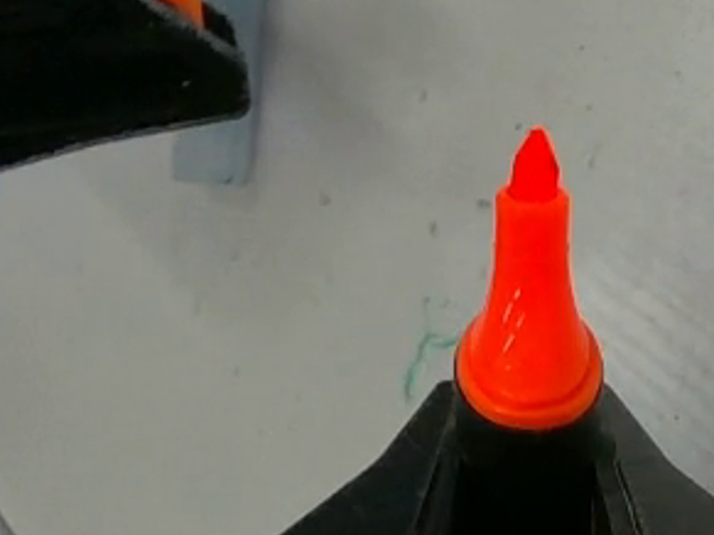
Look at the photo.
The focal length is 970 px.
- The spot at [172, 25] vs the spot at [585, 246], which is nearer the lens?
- The spot at [172, 25].
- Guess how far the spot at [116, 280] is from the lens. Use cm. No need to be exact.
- 32cm.
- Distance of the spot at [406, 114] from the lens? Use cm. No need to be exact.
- 24cm.
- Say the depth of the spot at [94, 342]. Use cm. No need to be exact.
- 32cm.
